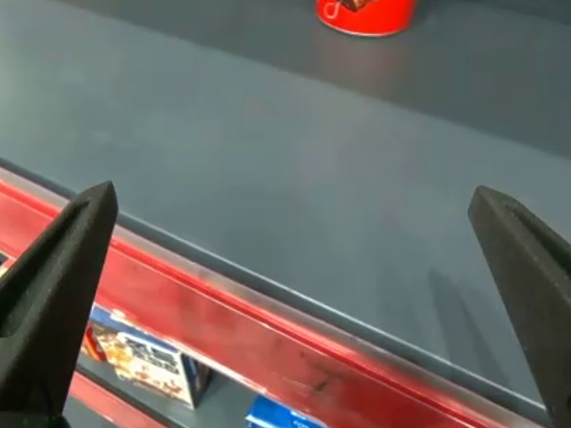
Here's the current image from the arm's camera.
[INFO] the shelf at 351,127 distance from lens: 8.3 in
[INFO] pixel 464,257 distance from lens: 6.8 in
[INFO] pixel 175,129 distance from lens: 8.2 in
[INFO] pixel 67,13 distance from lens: 10.4 in
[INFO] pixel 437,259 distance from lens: 6.8 in
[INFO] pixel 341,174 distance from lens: 7.7 in
